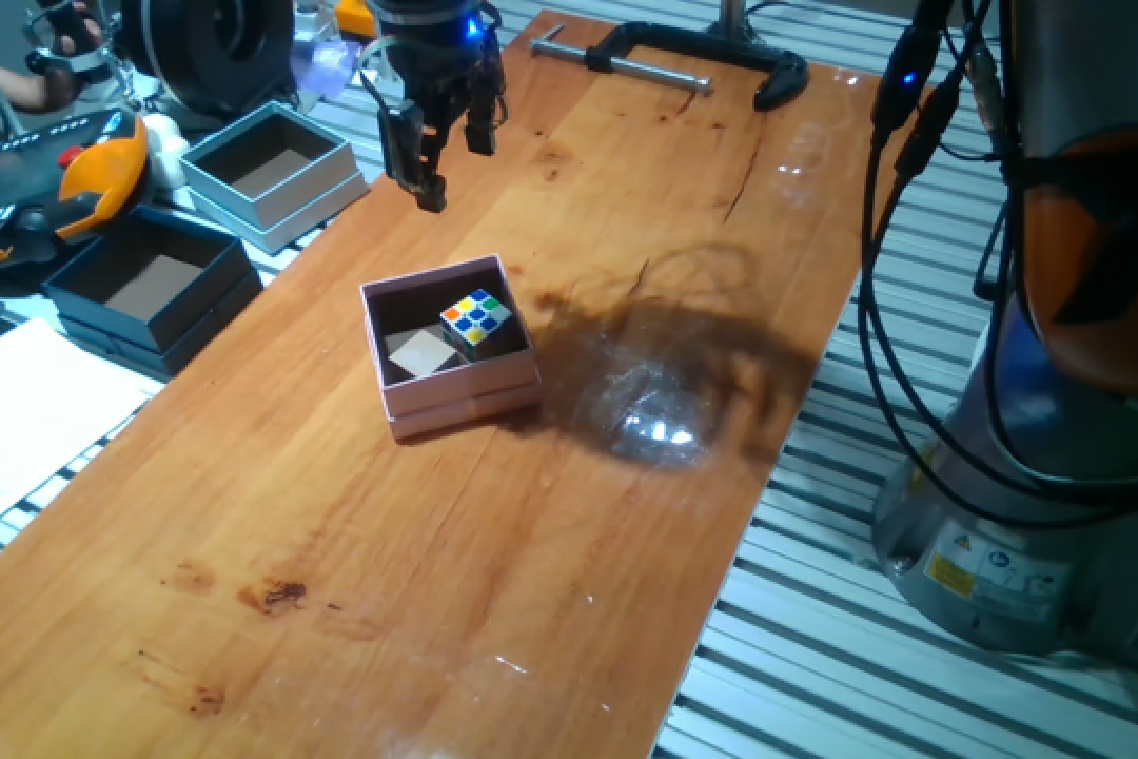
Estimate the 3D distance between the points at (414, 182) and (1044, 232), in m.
0.453
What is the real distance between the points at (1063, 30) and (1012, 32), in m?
0.040
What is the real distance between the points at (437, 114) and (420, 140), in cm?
2.4
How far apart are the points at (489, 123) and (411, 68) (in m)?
0.123
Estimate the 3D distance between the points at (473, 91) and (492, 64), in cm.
4.6
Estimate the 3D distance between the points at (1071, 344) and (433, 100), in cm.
47.9
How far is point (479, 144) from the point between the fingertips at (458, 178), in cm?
4.3
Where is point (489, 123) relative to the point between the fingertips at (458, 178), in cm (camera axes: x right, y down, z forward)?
2.7, -4.6, -0.3
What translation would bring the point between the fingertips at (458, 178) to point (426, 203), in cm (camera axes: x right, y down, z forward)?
-2.0, 3.0, -4.5
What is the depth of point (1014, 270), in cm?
52.4
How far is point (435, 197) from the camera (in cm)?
78.6
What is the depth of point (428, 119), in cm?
74.6
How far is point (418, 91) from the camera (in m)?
0.727
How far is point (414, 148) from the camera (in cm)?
73.4
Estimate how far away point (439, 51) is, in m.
0.703
